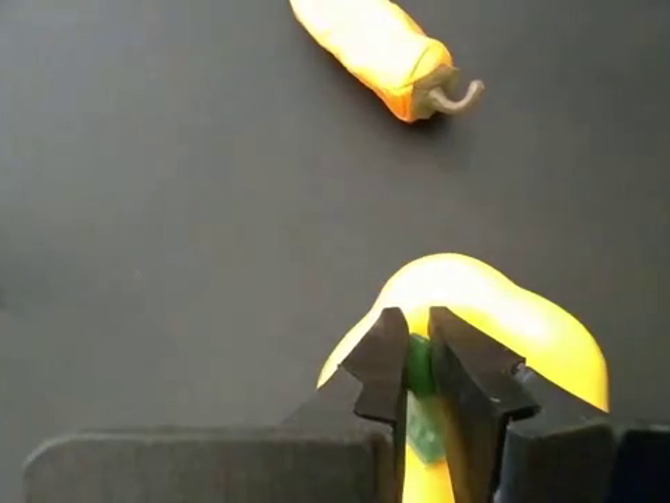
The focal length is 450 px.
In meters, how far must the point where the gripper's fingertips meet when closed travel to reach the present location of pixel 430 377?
0.015

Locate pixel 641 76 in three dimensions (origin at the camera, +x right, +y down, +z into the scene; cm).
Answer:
(14.0, -8.0, 19.6)

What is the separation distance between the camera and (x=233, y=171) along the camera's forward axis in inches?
8.81

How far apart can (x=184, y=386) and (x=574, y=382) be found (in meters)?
0.157

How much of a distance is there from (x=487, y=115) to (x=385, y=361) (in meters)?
0.166

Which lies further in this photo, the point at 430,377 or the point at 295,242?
the point at 295,242

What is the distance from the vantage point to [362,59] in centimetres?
19.5

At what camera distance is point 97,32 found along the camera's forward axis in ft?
0.873

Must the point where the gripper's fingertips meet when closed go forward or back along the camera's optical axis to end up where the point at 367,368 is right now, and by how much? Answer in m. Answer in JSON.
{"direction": "back", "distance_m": 0.035}

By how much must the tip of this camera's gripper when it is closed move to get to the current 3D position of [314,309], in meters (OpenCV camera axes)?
(-0.027, 0.005, 0.088)

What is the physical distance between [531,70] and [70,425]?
26.3 cm

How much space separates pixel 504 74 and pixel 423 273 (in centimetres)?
13.8

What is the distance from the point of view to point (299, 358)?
0.630 feet

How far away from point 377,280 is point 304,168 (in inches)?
2.54

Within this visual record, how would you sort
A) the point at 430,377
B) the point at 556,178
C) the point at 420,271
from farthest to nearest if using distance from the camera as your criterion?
the point at 556,178, the point at 420,271, the point at 430,377

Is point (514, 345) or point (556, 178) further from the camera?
point (556, 178)

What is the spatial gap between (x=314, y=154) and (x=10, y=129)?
0.563 feet

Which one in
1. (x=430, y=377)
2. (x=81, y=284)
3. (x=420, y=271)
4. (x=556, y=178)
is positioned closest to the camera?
(x=430, y=377)

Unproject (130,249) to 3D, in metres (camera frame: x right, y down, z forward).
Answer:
(-0.097, -0.001, 0.223)

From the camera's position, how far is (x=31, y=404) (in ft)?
0.691

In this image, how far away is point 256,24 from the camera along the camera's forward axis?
0.808ft

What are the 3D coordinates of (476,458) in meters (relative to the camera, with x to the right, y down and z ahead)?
(0.021, 0.031, 0.065)

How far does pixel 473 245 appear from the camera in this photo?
0.624ft

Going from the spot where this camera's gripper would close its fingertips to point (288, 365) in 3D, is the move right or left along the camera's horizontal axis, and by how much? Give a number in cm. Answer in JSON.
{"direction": "left", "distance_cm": 3.8}

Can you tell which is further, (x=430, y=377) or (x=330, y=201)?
(x=330, y=201)

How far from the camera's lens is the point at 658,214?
0.584 feet

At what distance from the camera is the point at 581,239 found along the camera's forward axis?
18.2 cm
